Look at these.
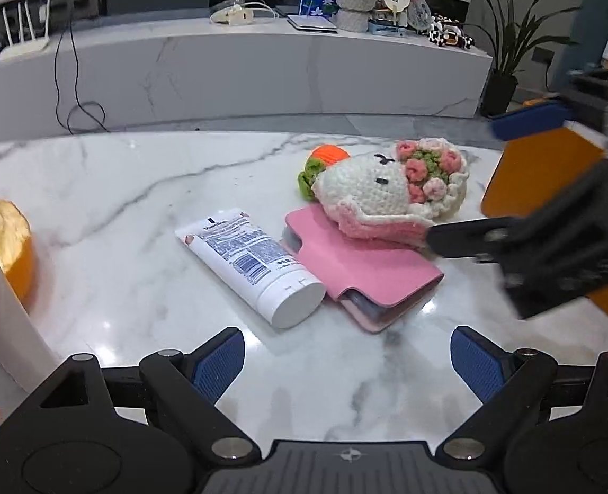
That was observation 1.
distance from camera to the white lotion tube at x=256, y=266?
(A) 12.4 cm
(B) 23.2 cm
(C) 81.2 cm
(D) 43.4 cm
B
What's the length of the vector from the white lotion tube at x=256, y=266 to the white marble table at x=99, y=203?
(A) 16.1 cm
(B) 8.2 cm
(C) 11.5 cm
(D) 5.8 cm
A
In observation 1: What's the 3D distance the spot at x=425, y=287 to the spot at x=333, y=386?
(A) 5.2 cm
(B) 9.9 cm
B
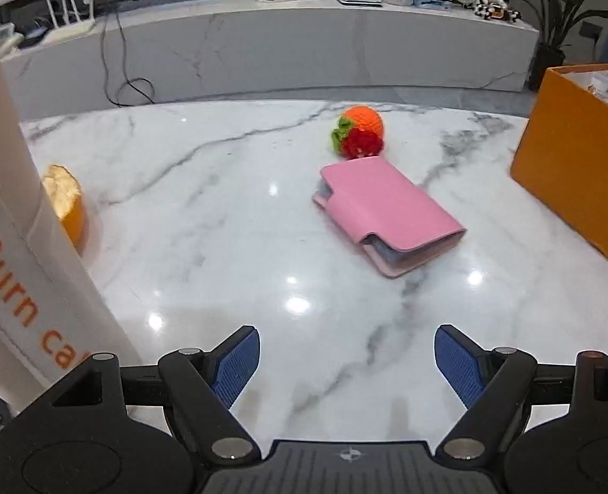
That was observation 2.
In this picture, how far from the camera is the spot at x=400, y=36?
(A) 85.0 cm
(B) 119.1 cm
B
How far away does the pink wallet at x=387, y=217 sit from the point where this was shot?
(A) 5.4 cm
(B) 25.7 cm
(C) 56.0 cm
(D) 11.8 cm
B
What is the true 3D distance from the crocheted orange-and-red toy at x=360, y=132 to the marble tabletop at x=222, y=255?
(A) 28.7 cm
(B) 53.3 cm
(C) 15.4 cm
C
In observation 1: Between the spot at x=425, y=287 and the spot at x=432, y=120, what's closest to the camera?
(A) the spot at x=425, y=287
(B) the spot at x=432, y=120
A
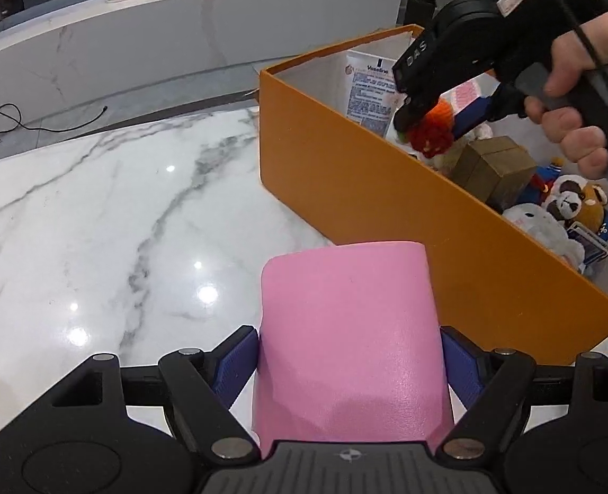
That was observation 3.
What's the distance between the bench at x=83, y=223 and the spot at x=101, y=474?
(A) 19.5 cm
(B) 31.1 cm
B
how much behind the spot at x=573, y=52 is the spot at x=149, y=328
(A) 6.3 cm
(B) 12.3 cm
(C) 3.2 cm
B
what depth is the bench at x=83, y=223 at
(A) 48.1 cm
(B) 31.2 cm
B
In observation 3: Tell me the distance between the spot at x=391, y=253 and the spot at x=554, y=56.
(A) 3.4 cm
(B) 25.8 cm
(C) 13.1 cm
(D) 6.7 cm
C
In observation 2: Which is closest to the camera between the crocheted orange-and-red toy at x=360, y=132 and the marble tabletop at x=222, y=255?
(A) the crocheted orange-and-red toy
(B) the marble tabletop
B
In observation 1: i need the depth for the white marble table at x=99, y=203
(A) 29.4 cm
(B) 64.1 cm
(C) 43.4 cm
A
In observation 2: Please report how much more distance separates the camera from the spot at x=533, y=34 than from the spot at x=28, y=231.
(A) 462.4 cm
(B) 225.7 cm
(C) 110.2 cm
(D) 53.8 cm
C
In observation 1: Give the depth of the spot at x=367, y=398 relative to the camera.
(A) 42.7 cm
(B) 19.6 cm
B
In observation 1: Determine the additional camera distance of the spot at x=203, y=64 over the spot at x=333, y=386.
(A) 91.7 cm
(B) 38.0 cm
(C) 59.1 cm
A
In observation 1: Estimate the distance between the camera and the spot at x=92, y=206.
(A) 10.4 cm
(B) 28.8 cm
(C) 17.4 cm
B
